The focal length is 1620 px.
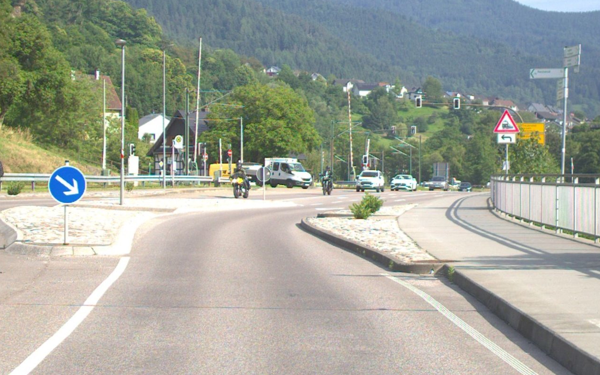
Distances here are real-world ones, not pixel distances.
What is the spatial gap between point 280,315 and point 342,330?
4.29 ft

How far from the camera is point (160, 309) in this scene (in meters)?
16.6

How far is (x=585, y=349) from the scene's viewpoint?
12.1 m

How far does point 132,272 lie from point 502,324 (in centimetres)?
712

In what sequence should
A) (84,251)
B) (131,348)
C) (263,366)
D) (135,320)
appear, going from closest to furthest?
1. (263,366)
2. (131,348)
3. (135,320)
4. (84,251)

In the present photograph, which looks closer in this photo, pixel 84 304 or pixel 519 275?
pixel 84 304

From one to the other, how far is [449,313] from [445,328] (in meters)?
1.64

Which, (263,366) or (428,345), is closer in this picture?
(263,366)

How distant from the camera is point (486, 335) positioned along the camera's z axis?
48.2 ft

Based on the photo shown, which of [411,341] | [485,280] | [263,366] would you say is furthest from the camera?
[485,280]

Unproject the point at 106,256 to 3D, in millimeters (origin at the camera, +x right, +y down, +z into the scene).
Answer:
(-2896, 1028, 24280)

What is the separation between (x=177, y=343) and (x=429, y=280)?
317 inches

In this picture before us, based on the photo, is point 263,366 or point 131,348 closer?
point 263,366

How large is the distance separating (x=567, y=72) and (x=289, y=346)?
20.8 m

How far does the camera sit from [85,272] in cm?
2105

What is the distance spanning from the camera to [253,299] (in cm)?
1772

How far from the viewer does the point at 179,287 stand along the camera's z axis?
62.0ft

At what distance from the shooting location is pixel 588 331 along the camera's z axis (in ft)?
43.4

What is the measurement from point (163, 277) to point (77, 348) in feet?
25.3

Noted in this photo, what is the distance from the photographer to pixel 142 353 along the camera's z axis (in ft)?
42.2

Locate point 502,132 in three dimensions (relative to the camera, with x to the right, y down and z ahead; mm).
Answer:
(6479, -1732, 51677)

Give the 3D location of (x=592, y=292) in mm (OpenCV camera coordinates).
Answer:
(3095, 1104, 17119)

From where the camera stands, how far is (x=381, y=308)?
17.2 m
